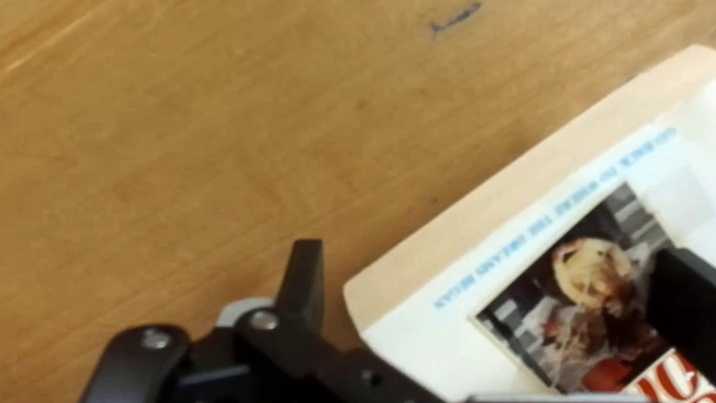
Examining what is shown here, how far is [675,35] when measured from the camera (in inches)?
6.92

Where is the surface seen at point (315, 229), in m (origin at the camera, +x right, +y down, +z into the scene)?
(-0.012, 0.008, 0.177)

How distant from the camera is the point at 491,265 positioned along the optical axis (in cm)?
14.8

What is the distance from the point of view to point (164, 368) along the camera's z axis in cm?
10.1

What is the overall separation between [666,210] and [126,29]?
0.138m

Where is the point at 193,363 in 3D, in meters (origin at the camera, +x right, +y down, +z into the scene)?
(-0.030, 0.029, 0.111)

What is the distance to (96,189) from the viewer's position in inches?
6.21

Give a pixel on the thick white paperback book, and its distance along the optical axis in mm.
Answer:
[579,269], 152 mm

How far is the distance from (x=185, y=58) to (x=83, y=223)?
2.05 inches

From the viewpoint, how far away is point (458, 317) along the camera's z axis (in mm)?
150

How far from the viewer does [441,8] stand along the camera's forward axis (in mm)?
157

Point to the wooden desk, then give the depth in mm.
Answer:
(165, 103), 152 mm

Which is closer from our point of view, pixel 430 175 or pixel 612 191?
pixel 612 191

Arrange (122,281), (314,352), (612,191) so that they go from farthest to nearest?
(122,281)
(612,191)
(314,352)

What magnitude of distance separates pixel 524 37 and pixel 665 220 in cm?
6.1

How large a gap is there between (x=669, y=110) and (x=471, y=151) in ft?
0.177

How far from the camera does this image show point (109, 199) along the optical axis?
160mm

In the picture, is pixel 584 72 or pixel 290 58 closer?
pixel 290 58

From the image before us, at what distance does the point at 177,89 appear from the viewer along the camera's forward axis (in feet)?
0.498
